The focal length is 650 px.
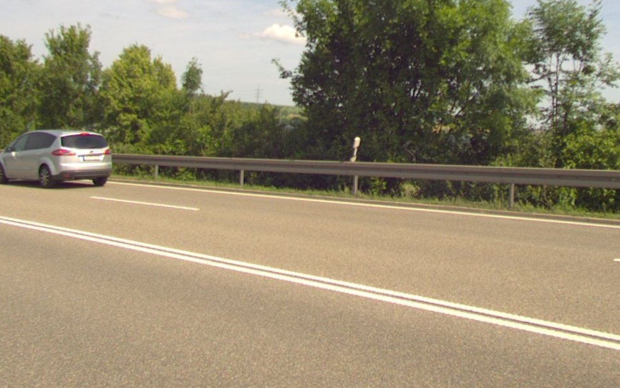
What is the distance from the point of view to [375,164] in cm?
1781

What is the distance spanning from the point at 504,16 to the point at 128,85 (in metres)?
19.4

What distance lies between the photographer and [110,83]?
28.3 metres

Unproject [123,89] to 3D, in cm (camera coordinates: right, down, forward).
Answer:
(-844, -460, 2926)

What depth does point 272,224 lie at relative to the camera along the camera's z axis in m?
11.0

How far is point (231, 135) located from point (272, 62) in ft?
12.6

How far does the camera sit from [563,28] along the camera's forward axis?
14.1 m

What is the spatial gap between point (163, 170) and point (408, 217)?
14.4 m

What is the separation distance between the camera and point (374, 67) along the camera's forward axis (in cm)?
1751

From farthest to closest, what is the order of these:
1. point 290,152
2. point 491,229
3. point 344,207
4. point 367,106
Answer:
1. point 290,152
2. point 367,106
3. point 344,207
4. point 491,229

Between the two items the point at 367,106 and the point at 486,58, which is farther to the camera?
the point at 367,106

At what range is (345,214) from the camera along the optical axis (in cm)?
1246

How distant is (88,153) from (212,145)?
6256 millimetres

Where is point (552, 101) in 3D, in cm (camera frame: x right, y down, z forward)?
(570, -209, 1485)

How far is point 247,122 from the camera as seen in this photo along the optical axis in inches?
891

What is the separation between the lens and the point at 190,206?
14009 millimetres

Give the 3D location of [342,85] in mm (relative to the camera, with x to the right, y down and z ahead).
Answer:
(938, -3032, 18394)

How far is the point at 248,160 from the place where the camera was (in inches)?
836

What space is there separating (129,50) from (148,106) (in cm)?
295

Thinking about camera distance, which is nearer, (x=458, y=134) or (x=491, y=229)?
(x=491, y=229)

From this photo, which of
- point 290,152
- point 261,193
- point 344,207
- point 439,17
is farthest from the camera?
point 290,152

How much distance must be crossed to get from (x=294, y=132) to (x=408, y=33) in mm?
5077

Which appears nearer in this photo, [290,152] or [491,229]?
[491,229]
